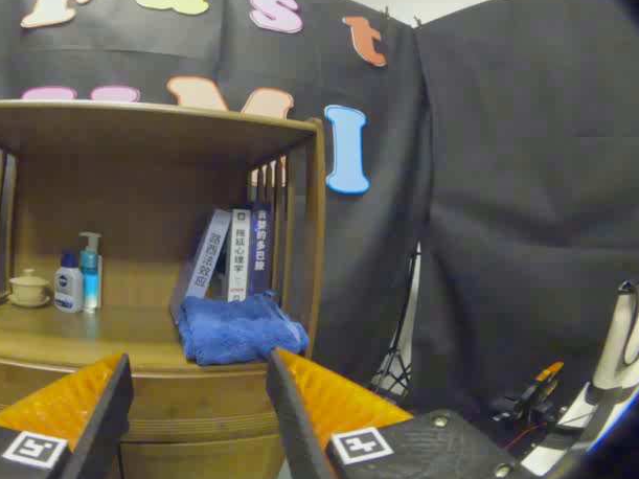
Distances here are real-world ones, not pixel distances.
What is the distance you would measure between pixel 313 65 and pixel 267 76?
0.640ft

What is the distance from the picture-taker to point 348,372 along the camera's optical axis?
3.840 feet

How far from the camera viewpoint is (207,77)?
816 mm

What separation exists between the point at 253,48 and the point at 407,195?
29.51 inches

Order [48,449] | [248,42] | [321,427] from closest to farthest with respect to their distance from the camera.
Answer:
1. [48,449]
2. [321,427]
3. [248,42]

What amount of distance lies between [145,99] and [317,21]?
2.464 feet

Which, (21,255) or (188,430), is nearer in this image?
(188,430)

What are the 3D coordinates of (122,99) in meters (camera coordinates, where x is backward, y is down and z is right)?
(-0.702, -0.420, -0.477)

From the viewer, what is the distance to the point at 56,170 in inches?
22.48

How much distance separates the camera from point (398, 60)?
3.951 feet

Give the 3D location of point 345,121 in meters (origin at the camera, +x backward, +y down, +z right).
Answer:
(-1.045, -0.423, 0.104)

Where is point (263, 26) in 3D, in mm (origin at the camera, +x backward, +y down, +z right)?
(-913, -795, -120)

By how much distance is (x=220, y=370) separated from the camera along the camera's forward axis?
15.95 inches

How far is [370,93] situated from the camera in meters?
1.116

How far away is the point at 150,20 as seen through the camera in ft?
2.376

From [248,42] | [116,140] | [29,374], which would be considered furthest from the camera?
[248,42]

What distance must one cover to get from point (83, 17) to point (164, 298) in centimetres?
97.3

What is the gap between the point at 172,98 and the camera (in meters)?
0.768

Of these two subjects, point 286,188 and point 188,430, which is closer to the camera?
point 188,430

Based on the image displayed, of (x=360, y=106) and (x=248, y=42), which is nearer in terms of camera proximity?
(x=248, y=42)

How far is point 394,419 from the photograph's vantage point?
0.305 ft

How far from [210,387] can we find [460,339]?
1.001 metres

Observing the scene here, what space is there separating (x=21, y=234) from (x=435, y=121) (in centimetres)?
138.9
